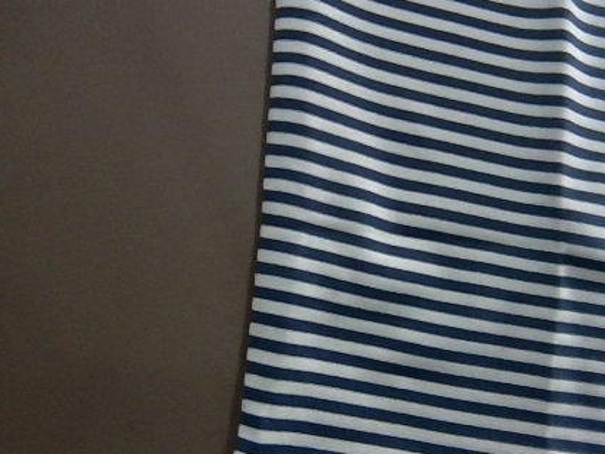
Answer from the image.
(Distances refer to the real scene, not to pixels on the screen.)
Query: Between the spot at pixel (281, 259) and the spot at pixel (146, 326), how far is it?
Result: That's roughly 40 millimeters.
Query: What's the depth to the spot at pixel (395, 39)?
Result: I'd estimate 200 millimeters.
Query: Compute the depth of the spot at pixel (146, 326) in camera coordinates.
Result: Maybe 180 millimeters.
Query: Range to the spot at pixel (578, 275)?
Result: Looks like 200 millimeters.
